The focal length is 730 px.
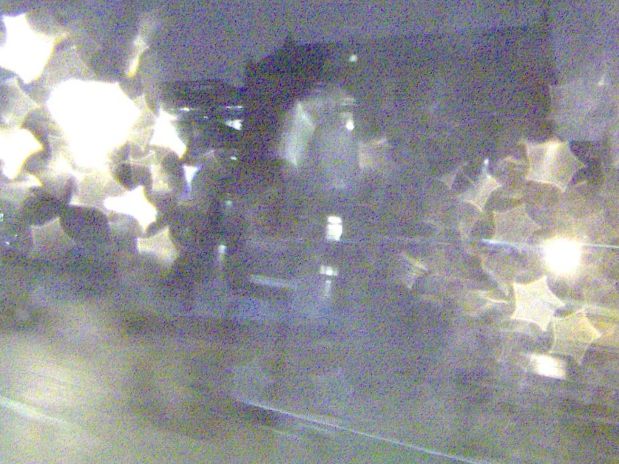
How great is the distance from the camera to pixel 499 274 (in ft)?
46.5

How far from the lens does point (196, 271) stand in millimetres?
59588

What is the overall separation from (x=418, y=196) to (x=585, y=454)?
660 centimetres

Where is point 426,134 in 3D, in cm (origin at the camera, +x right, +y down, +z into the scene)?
(35, -28, 220)

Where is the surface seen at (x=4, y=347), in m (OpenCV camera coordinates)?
(-5.27, 1.95, 12.81)

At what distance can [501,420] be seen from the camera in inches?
374

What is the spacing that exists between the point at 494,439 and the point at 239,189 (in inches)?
2005

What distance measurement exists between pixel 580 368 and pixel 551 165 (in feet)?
12.4

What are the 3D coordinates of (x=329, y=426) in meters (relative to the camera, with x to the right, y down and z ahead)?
(0.23, 2.10, 8.03)

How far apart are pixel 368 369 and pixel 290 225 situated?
52867mm

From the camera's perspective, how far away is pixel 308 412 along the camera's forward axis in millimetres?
9039

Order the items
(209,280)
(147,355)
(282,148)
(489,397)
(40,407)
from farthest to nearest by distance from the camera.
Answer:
(209,280) → (282,148) → (147,355) → (489,397) → (40,407)

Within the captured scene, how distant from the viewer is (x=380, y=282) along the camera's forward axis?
2145 millimetres

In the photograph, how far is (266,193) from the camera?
56725mm

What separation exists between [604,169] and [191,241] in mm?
49247

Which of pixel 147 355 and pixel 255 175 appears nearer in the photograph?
pixel 147 355

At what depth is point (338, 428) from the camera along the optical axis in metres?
7.98

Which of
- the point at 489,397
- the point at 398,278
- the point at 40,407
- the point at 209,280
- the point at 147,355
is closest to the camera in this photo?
the point at 398,278

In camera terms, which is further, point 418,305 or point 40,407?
point 40,407

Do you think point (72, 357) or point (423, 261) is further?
point (72, 357)

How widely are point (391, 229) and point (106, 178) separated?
6880 centimetres

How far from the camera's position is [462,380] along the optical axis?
14.2 m

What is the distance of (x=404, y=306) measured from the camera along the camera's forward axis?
2.14 m
